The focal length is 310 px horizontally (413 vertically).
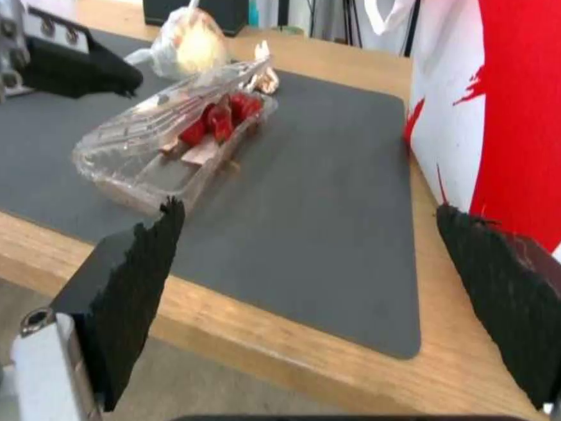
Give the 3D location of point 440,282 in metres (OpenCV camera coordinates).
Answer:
(0.129, 0.043, 0.246)

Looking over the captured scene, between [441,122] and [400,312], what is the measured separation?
11.5 cm

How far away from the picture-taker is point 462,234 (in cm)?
10.8

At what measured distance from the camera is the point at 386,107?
479mm

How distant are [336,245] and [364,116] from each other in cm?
23.3

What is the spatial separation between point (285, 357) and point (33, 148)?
0.988ft

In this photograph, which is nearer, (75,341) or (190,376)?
(75,341)

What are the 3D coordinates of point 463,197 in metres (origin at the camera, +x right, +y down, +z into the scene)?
(0.130, -0.007, 0.217)

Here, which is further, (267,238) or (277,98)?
(277,98)

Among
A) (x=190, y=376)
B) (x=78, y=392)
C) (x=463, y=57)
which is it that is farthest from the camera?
(x=190, y=376)

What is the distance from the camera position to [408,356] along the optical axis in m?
0.20

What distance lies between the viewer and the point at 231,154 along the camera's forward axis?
1.116ft

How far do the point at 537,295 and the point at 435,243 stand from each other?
0.21m

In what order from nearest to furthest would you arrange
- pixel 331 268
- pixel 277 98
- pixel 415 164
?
pixel 331 268 → pixel 415 164 → pixel 277 98

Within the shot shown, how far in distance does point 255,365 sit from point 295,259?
0.235 ft

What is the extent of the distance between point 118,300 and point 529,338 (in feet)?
0.37

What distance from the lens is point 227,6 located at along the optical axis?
0.66 metres

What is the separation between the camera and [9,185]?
277 mm

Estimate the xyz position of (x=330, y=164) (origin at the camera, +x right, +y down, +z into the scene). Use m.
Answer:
(0.056, -0.039, 0.347)

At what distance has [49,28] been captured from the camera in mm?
160

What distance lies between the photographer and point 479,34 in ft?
0.59

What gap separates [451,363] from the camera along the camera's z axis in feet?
0.66

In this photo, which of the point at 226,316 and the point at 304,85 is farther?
the point at 304,85
